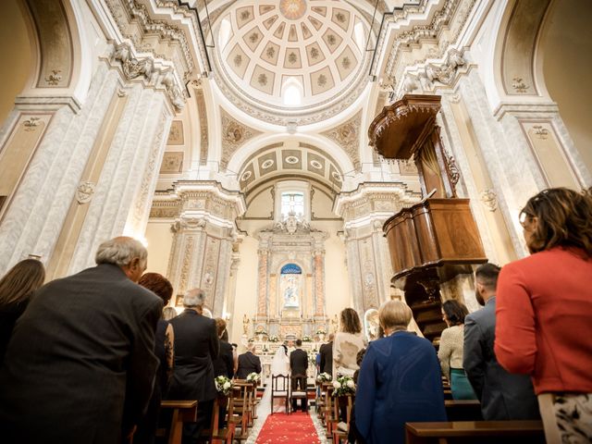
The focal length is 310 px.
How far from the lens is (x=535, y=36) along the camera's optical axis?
4.42m

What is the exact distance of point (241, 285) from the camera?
49.6ft

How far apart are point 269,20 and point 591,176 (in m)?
14.0

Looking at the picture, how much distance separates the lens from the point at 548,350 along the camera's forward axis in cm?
101

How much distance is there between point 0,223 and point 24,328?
10.6ft

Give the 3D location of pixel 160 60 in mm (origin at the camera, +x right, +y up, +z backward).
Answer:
(-2542, 3028, -5750)

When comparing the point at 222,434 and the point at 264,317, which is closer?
the point at 222,434

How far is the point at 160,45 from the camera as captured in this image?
20.1 ft

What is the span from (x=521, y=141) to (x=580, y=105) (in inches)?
119

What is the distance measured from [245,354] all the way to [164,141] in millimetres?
4774

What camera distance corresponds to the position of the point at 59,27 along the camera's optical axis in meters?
4.42

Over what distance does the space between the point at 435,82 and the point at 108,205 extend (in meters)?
5.64

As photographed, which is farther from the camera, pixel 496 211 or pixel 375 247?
pixel 375 247

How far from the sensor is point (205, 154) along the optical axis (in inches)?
467

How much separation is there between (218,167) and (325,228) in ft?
22.8

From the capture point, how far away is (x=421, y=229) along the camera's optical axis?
151 inches

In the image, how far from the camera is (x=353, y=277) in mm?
11133

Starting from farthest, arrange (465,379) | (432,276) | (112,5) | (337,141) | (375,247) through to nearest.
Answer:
(337,141) > (375,247) > (112,5) > (432,276) > (465,379)

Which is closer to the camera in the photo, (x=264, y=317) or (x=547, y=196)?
(x=547, y=196)

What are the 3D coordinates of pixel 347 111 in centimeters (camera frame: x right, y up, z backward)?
(217, 467, -1296)

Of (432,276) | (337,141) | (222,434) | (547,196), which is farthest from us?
(337,141)

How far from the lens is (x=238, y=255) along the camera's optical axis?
15219 millimetres

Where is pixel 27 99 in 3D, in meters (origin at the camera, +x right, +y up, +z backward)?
(-3.70, 1.69, -4.22)
